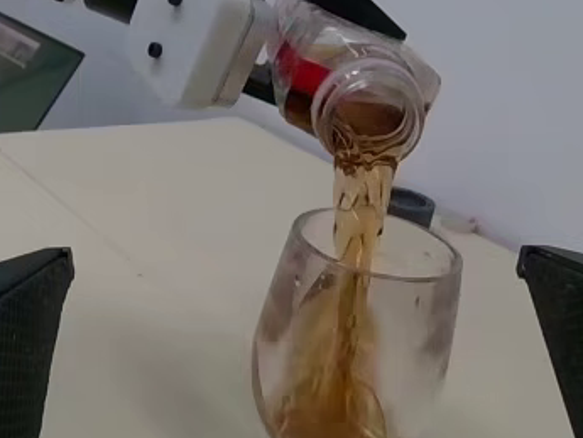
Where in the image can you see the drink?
[348,310]

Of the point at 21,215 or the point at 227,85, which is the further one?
the point at 21,215

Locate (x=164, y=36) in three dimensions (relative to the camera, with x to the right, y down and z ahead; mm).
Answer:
(-42, -60, 215)

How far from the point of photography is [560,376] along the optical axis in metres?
0.098

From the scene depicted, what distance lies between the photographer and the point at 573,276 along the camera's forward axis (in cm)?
9.2

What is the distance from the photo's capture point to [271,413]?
224 millimetres

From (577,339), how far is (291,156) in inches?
29.15

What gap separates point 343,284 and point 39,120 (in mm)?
790

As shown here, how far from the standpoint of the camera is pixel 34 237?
1.681 ft

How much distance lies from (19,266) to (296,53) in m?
0.173

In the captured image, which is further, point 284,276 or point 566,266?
point 284,276

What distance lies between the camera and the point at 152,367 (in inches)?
15.78

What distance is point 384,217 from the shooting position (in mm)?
248

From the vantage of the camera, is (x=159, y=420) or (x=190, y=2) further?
(x=159, y=420)

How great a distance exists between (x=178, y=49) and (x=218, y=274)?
329 mm

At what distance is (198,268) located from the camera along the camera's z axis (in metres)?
0.528

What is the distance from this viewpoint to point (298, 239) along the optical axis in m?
0.216

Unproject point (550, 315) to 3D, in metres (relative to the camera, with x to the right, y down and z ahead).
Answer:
(0.037, 0.014, 0.100)
